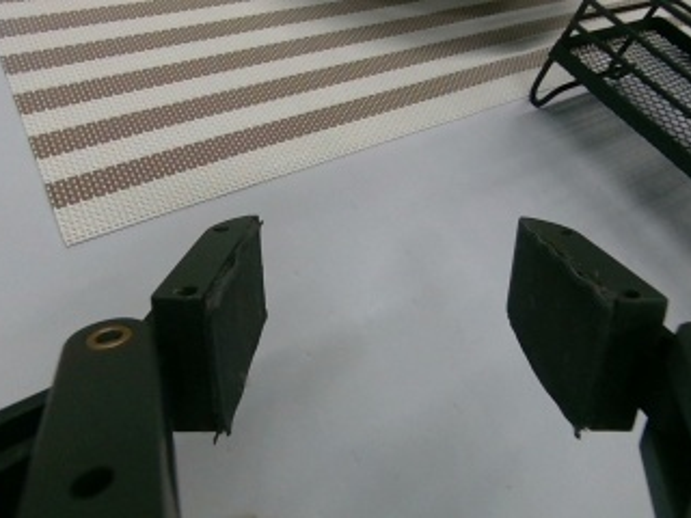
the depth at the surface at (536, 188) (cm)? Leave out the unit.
18.5

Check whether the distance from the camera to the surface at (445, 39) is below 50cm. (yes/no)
yes

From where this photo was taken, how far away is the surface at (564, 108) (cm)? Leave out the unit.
21.5

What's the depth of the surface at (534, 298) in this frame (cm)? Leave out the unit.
9.4

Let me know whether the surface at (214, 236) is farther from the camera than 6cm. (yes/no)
yes

